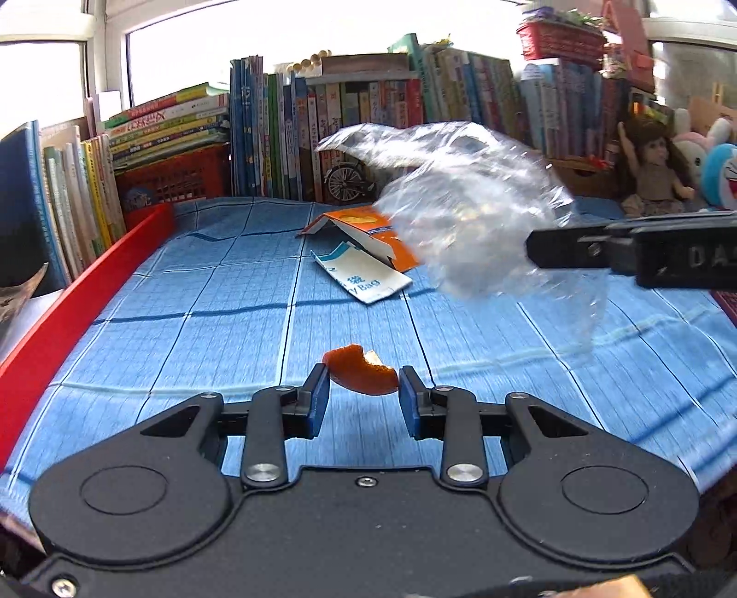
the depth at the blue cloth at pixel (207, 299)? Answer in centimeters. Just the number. 33.7
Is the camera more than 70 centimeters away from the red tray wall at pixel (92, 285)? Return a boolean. false
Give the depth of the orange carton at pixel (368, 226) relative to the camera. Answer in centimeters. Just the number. 37.7
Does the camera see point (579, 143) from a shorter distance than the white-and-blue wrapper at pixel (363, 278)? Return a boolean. false
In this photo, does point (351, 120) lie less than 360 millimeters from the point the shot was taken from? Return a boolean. false
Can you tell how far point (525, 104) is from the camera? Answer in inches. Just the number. 23.1
